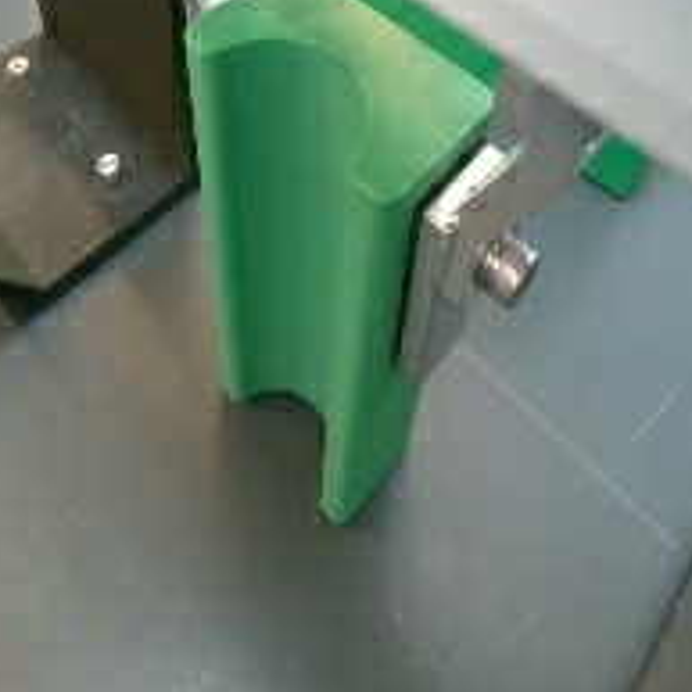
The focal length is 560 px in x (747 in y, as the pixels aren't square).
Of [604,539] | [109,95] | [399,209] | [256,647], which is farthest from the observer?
[109,95]

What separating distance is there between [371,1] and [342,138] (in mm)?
192

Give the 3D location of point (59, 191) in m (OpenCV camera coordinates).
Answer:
(-0.119, -0.048, 0.224)

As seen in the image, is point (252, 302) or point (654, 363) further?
point (654, 363)

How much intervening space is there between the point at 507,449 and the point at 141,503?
4.80 inches

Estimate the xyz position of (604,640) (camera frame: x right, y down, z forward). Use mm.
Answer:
(75, 65, 168)

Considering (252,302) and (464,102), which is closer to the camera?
(464,102)

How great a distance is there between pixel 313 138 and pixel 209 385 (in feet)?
0.287

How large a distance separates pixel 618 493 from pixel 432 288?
11.3 cm

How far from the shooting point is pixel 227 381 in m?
0.189

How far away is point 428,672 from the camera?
15.9 centimetres

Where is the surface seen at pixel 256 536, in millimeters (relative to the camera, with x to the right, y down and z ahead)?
(-28, 44, 172)

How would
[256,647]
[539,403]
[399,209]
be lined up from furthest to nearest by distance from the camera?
[539,403], [256,647], [399,209]

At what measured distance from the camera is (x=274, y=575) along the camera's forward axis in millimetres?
167

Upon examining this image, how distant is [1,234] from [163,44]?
84 millimetres

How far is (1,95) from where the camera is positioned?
24.9 cm

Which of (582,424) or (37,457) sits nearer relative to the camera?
(37,457)

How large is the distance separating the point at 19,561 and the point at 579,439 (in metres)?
0.185

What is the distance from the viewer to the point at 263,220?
0.150 metres

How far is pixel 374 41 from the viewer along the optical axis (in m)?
0.124

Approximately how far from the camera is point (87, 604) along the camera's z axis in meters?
0.157

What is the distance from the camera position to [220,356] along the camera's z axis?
0.184 meters

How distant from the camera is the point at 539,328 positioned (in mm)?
221
